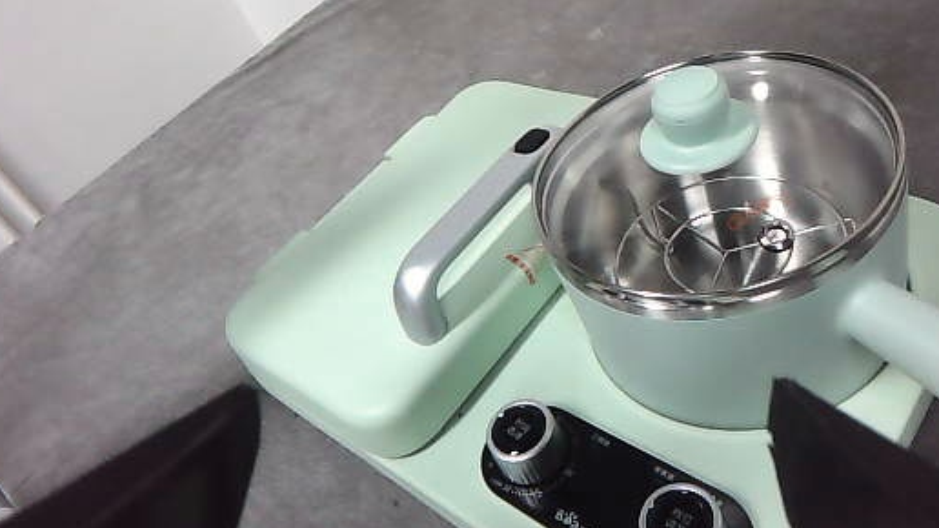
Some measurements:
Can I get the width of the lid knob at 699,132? 1.7 inches, roughly.
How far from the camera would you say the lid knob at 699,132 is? 12.9 inches, roughly.
